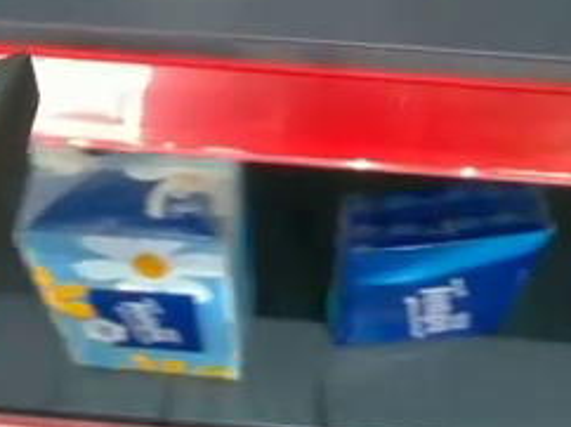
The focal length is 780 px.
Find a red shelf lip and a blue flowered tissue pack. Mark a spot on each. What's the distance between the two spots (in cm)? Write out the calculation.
Red shelf lip: at (215, 107), depth ≈ 28.9 cm
Blue flowered tissue pack: at (437, 251), depth ≈ 54.5 cm
Gap in the image plane ≈ 17.1 cm
Depth gap = 54.5 - 28.9 = 25.6 cm
Straight-line distance = √(gap in the image plane² + depth gap²) = √(17.1² + 25.6²) = 30.8 cm
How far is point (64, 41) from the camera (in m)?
0.296
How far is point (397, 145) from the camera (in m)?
0.285
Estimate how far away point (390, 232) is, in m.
0.546
